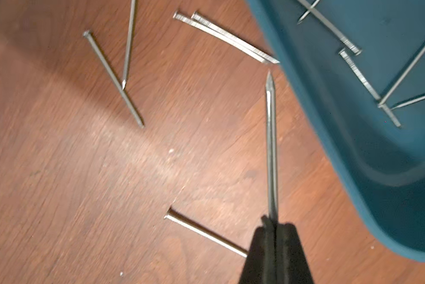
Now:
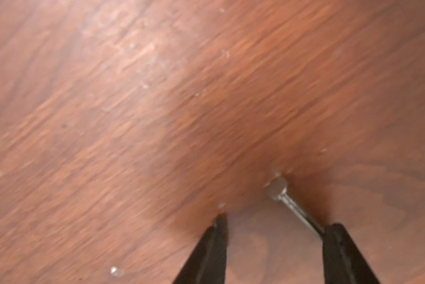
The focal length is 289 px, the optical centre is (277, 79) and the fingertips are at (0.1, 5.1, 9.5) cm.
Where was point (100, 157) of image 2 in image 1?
[103, 219]
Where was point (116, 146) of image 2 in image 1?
[107, 213]
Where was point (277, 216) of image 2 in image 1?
[173, 225]
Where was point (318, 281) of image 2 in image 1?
[213, 253]
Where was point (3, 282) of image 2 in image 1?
out of view
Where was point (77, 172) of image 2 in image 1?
[97, 229]
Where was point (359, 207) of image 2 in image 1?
[210, 207]
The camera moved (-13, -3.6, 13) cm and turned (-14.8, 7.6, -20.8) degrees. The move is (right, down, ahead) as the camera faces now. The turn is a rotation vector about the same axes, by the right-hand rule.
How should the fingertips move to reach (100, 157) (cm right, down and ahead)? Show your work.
Same point in image 1: (103, 219)
Lens distortion: small, but non-square pixels can throw off triangulation
Estimated depth ~ 8.4 cm
Right of the camera ~ -5.1 cm
Down from the camera ~ 2.1 cm
Offset = (right, down, depth) - fingertips = (-5.1, 2.1, 8.4) - (0.1, 5.1, 9.5) = (-5.2, -3.0, -1.1) cm
Between the fingers? no
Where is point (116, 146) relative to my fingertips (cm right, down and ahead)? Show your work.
Same point in image 1: (107, 213)
Lens distortion: small, but non-square pixels can throw off triangulation
Estimated depth ~ 8.3 cm
Right of the camera = (x - centre x) * depth / focal length = (116 - 277) * 8.3 / 289 = -4.6 cm
Down from the camera = (y - centre y) * depth / focal length = (146 - 79) * 8.3 / 289 = 1.9 cm
Offset = (right, down, depth) - fingertips = (-4.6, 1.9, 8.3) - (0.1, 5.1, 9.5) = (-4.7, -3.2, -1.2) cm
Between the fingers? no
